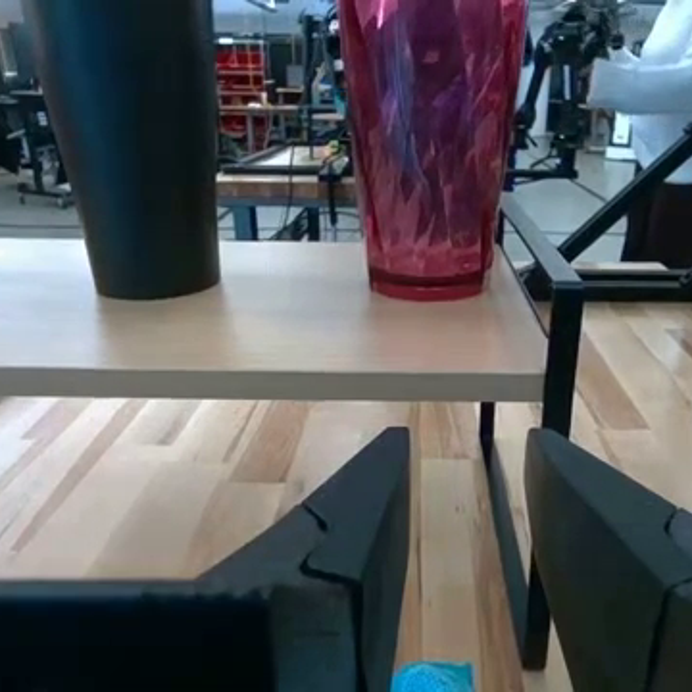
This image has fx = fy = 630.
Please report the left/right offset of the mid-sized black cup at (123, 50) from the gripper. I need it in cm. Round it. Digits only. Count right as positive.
-13

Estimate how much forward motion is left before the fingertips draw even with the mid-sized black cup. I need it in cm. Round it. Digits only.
17

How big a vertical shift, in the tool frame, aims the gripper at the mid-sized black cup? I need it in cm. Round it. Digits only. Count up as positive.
+8

